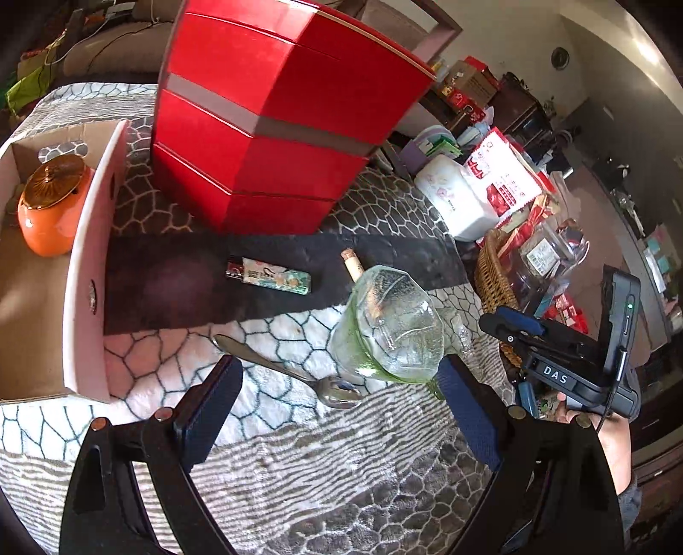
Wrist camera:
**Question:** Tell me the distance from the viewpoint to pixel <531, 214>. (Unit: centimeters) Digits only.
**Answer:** 40.3

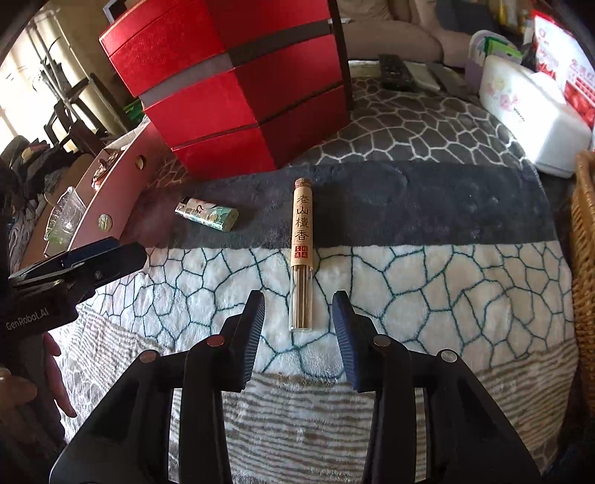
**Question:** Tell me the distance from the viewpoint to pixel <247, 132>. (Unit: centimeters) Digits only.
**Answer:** 18.9

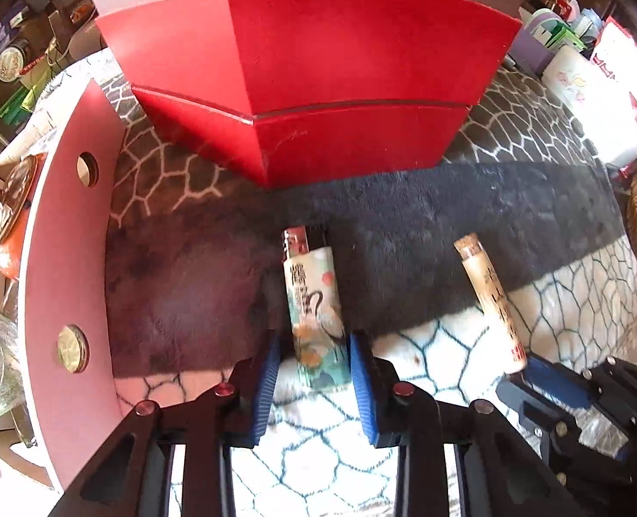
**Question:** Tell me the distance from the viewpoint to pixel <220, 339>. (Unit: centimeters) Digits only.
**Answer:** 13.8

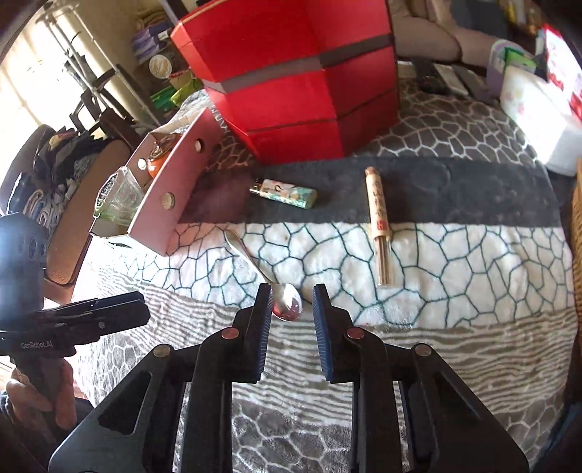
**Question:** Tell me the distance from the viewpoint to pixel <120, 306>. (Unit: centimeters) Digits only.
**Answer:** 11.7

